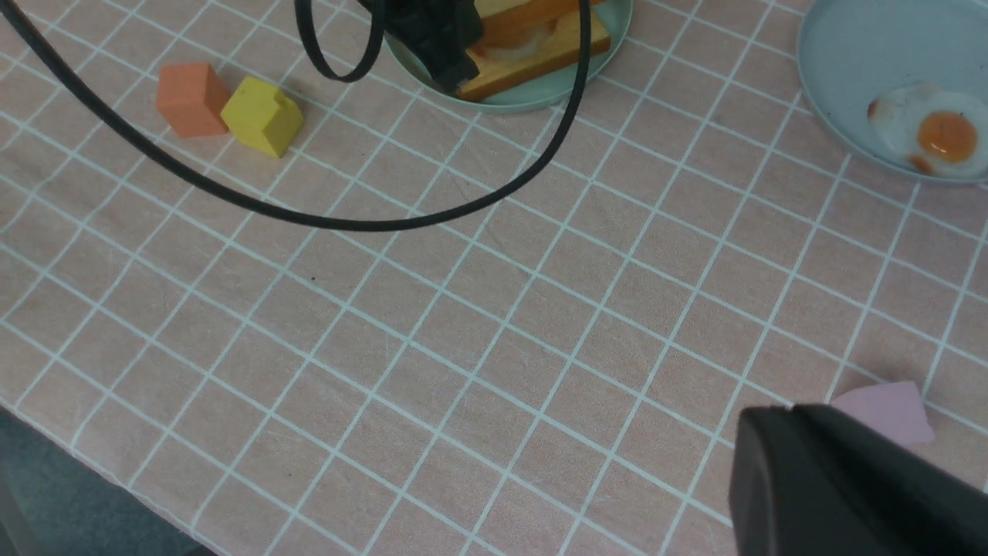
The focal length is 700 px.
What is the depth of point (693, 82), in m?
0.511
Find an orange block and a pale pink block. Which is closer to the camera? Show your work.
Orange block: pixel (194, 93), depth ~ 48.2 cm
Pale pink block: pixel (883, 406), depth ~ 38.5 cm
Comparison: 38.5 < 48.2
Closer to the camera: pale pink block
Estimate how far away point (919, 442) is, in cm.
37.8
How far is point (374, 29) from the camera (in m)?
0.371
